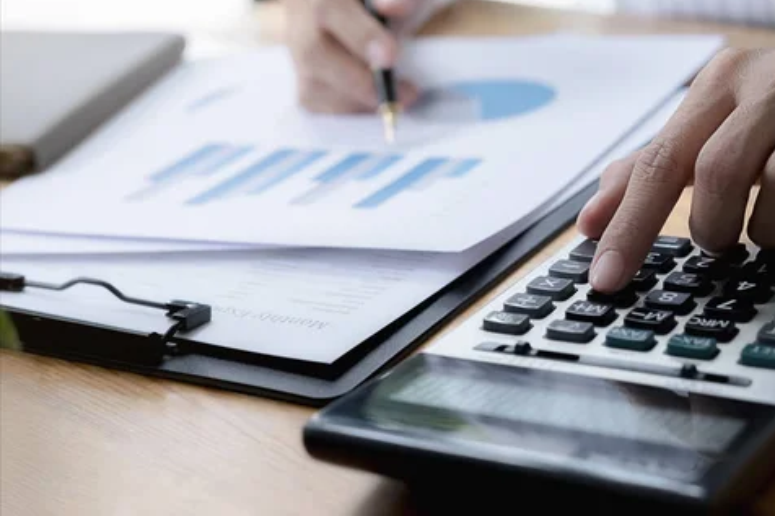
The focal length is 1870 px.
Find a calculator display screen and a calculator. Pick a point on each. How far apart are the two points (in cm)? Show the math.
Calculator display screen: pixel (557, 417), depth ≈ 51.7 cm
Calculator: pixel (617, 378), depth ≈ 53.9 cm
Gap across the image ≈ 2.0 cm
Depth gap = 53.9 - 51.7 = 2.2 cm
Total distance = sqrt(gap across the image^2 + depth gap^2) = sqrt(2.0^2 + 2.2^2) = 3.0 cm
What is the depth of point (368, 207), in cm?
71.0
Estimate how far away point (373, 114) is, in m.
0.88
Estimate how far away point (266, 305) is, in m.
0.63
